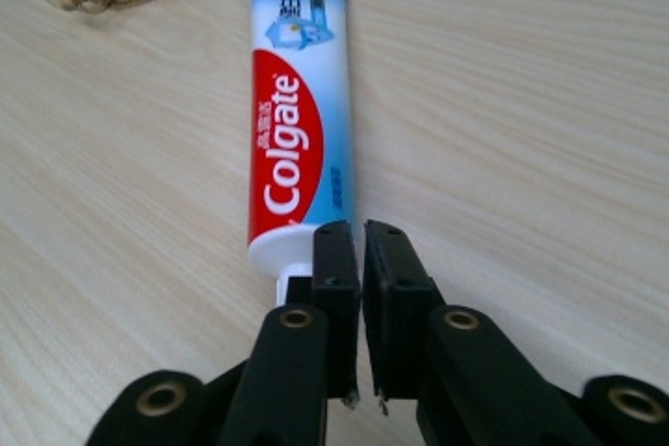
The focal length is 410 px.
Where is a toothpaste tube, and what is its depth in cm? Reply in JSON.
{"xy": [300, 160], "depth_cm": 14.2}
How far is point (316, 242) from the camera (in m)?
0.09
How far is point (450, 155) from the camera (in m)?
0.18
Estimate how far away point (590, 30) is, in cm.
20.1
